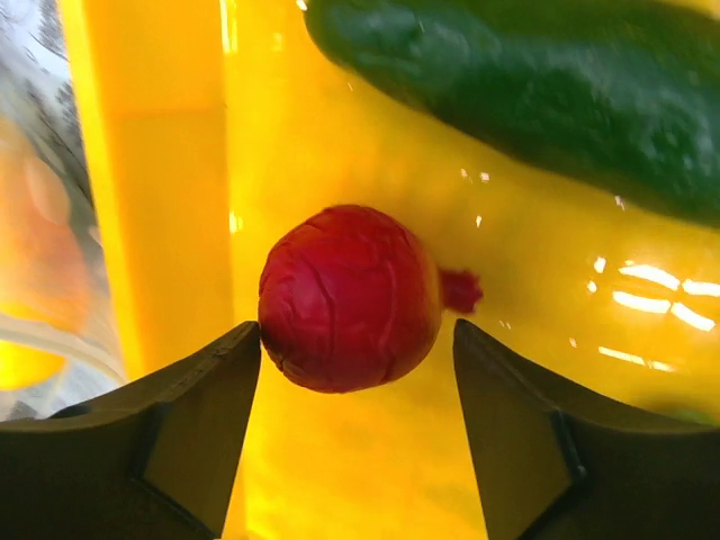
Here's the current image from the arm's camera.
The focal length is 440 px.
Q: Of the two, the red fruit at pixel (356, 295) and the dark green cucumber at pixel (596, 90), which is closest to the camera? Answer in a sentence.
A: Of the red fruit at pixel (356, 295) and the dark green cucumber at pixel (596, 90), the lower depth value goes to the dark green cucumber.
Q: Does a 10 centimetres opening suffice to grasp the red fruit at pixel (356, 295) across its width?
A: yes
